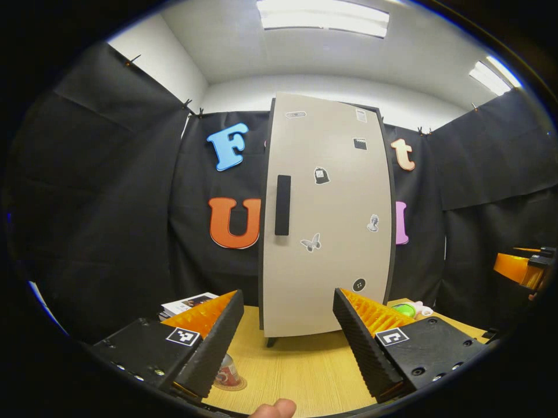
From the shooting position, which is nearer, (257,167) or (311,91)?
(257,167)

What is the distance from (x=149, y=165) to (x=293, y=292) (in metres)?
0.98

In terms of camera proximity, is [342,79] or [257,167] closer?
[257,167]

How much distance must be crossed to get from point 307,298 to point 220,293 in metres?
0.70

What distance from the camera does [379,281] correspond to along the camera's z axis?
414 millimetres

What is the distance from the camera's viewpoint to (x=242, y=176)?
1.02 m

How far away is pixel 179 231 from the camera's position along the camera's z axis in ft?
2.99

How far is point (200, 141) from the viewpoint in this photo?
107.1 centimetres

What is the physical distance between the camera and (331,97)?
141.9 centimetres

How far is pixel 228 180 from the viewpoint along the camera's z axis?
1.02 m

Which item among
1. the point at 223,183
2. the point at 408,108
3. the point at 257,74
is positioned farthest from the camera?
the point at 257,74

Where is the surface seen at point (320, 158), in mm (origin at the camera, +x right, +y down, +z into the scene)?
(98, -137, 421)

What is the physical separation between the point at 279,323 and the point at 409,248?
0.95 meters

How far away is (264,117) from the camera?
1116mm

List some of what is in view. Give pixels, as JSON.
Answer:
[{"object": "bottle", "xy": [226, 371]}]

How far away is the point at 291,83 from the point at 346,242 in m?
1.91

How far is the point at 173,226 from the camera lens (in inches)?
35.86

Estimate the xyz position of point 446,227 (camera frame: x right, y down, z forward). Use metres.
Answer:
(1.103, 0.139, 0.861)
